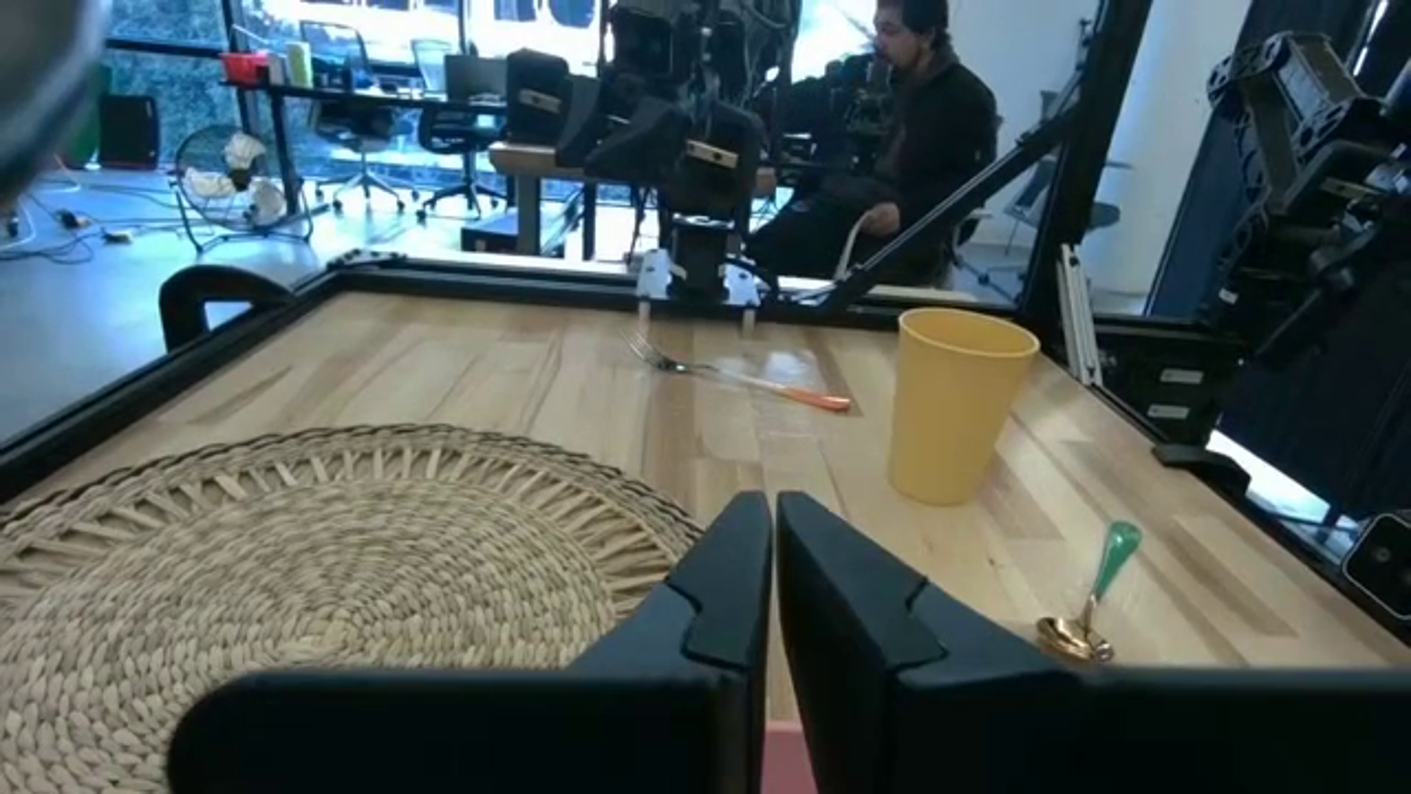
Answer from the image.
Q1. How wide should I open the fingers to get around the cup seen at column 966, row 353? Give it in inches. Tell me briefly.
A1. 2.6 inches or so.

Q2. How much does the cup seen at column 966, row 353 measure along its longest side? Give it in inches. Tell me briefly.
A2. About 4.7 inches, I think.

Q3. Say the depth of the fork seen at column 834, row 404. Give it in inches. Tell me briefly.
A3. About 22.5 inches.

